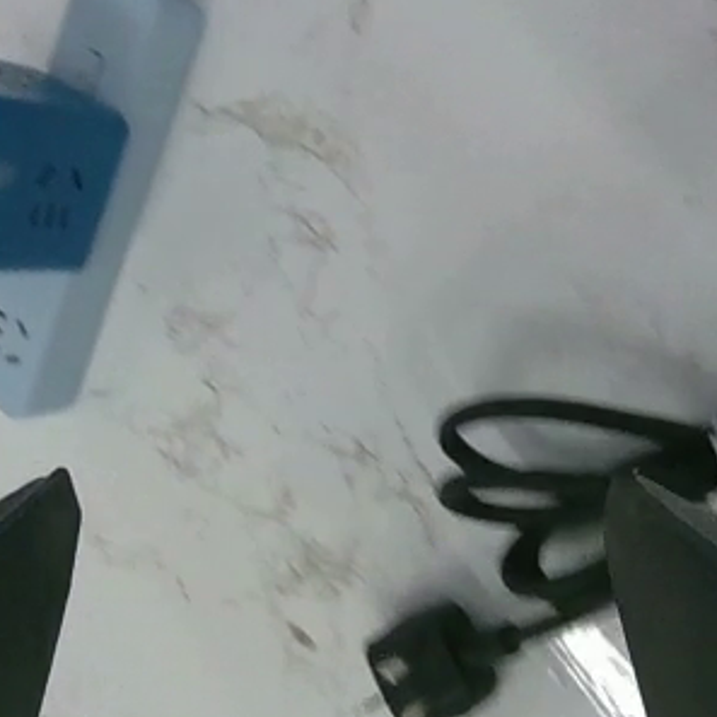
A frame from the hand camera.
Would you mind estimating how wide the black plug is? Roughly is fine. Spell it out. Thirty-eight millimetres
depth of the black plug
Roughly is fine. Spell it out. Two hundred eighty-seven millimetres
